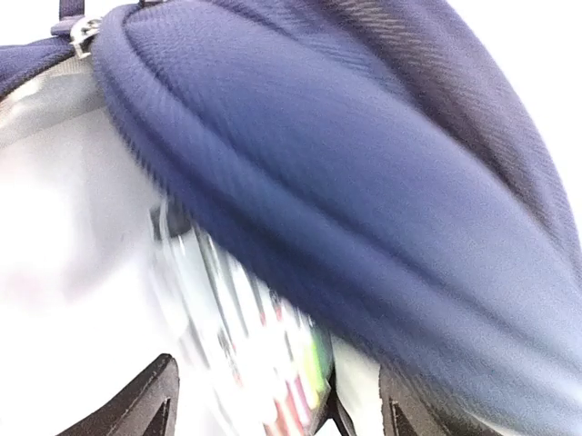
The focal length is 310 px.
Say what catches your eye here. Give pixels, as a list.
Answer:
- clear pen pouch (259, 364)

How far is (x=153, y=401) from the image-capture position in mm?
71

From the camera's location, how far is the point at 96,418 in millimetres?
52

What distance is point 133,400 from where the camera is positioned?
61 millimetres

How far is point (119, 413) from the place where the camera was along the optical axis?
0.055 metres

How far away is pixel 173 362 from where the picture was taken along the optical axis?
0.089m

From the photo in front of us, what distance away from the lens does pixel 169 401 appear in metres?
0.082
